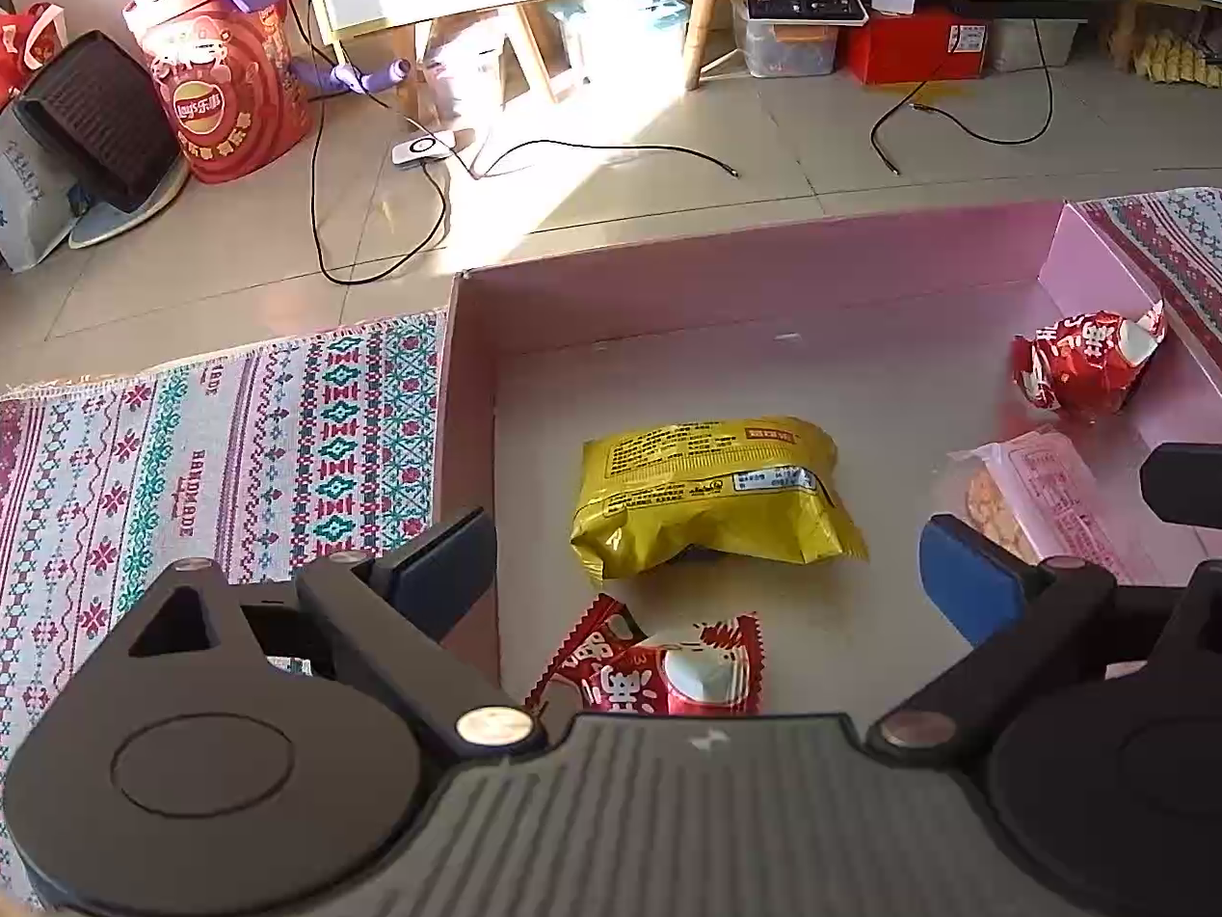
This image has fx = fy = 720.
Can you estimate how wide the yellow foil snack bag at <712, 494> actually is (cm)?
approx. 3.9 cm

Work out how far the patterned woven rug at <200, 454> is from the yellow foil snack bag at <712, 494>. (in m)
approx. 0.219 m

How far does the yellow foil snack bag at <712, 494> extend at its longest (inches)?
approx. 2.9 in

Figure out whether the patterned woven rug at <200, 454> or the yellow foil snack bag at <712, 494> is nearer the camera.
the yellow foil snack bag

